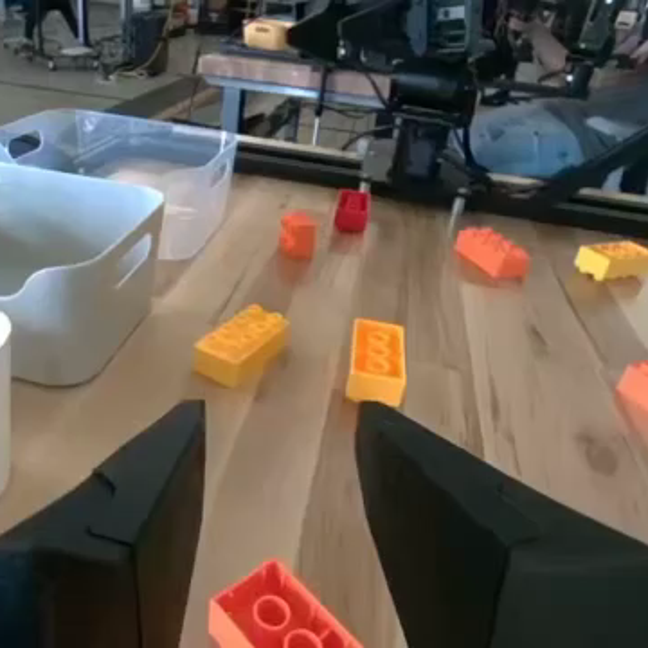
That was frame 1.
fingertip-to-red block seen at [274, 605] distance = 12 cm
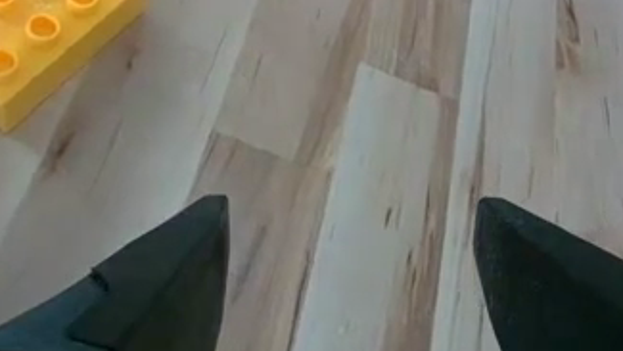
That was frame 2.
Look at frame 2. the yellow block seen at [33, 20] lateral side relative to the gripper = Left
